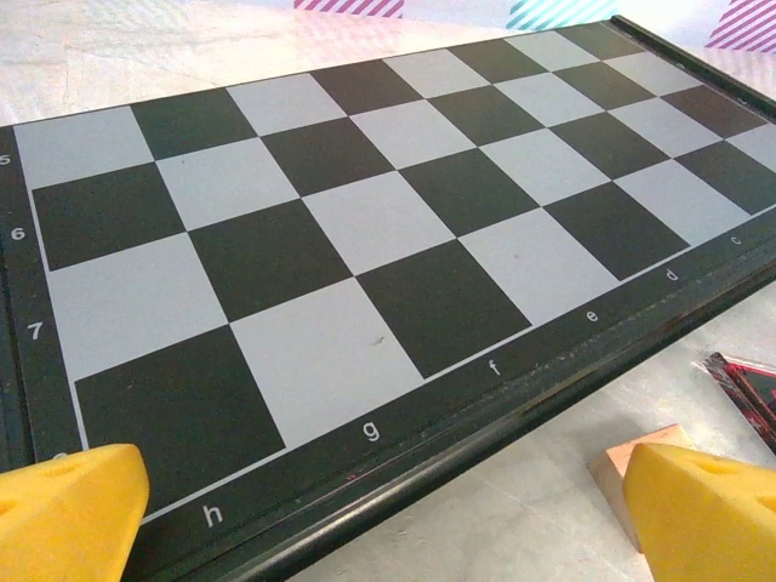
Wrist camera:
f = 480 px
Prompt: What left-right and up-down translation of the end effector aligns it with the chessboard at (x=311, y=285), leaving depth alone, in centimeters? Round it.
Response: Move 2 cm left and 1 cm up.

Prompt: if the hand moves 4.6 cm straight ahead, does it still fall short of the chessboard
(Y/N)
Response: Y.

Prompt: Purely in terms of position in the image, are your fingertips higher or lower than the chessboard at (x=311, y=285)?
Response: In the image, the fingertips appear lower than the chessboard at (x=311, y=285).

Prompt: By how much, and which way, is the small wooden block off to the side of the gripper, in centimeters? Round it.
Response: About 7 cm right, I think.

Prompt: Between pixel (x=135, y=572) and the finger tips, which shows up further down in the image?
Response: In the image, pixel (x=135, y=572) appears further down.

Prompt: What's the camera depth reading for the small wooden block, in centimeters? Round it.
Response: The small wooden block sits about 15 cm away.

